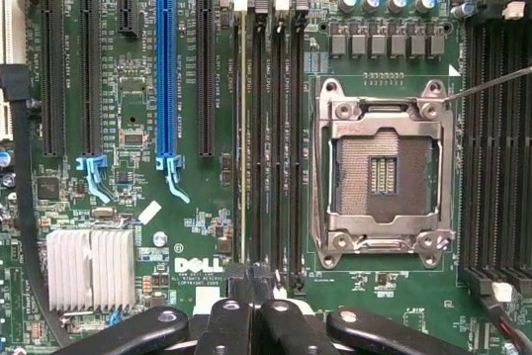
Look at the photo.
[INFO] true width of the heatsink at x=90, y=263: 4.5 centimetres.
[INFO] estimated depth of the CPU socket: 20.8 centimetres.
[INFO] the motherboard depth estimate: 20.2 centimetres.
